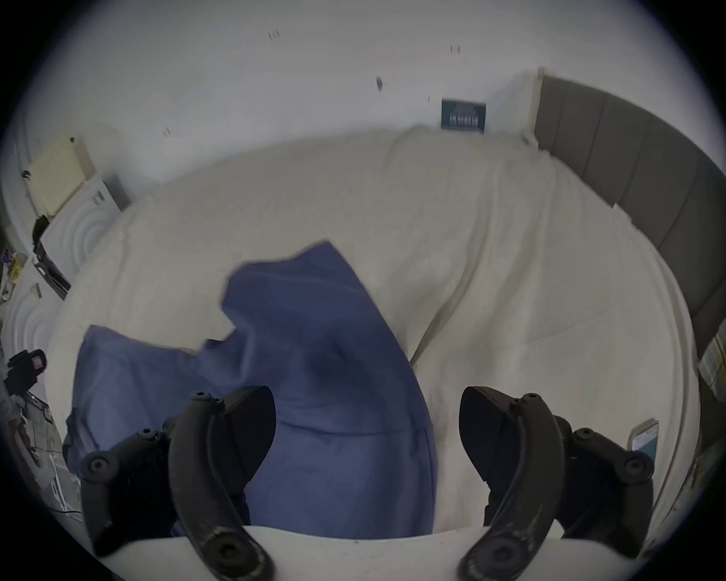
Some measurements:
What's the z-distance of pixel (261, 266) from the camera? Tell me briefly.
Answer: Depth: 23.4 cm.
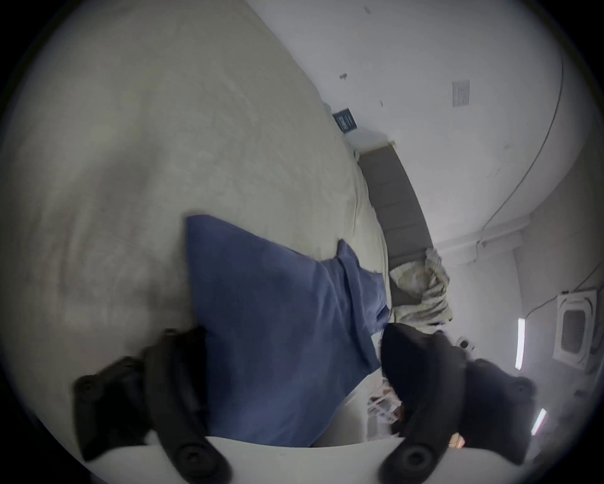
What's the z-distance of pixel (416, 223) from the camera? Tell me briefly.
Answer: Depth: 84.6 cm.
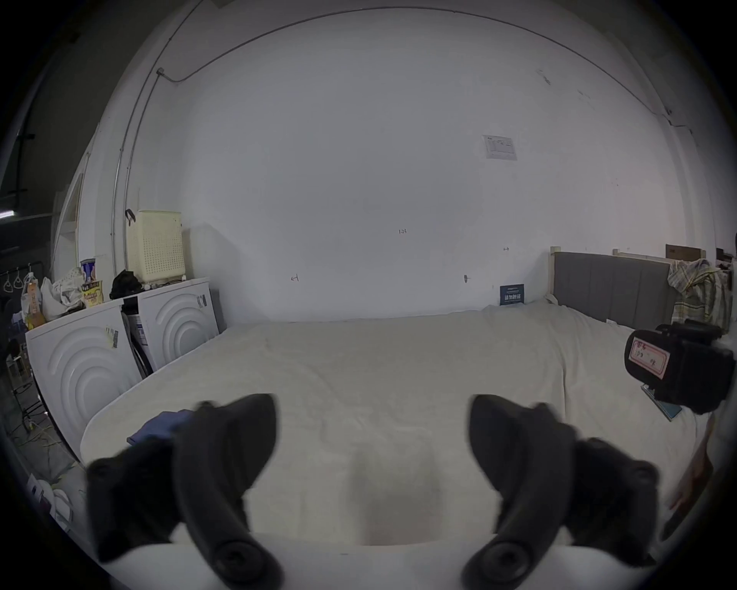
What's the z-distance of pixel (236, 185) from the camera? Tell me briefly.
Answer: Depth: 117.5 cm.
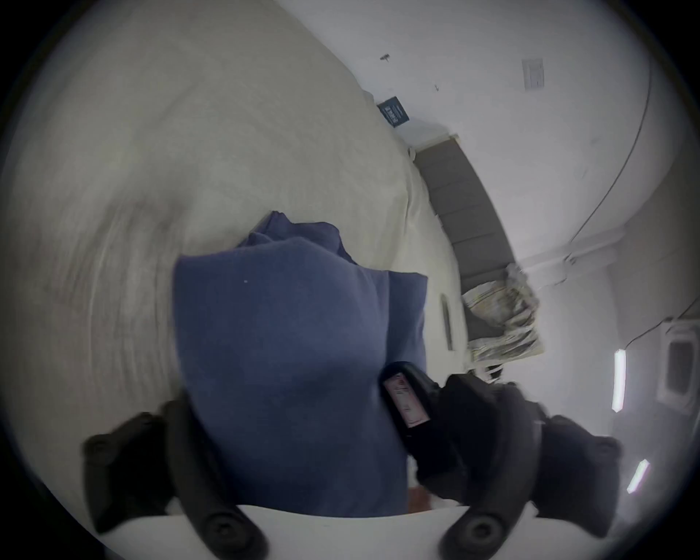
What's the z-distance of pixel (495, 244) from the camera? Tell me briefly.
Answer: Depth: 71.6 cm.
